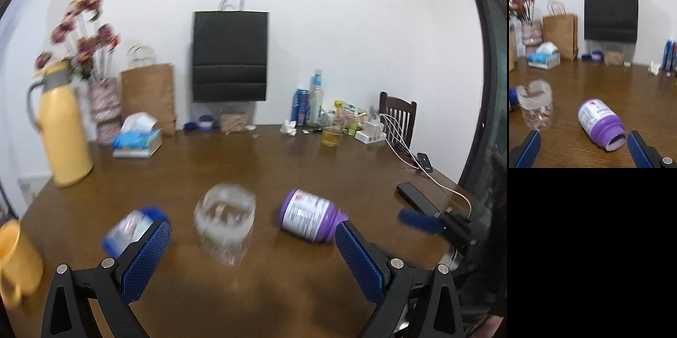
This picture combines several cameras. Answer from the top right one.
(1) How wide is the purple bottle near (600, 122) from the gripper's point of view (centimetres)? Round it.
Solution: 6 centimetres.
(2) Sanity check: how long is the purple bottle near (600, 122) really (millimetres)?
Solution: 108 millimetres.
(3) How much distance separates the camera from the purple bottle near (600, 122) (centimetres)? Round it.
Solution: 23 centimetres.
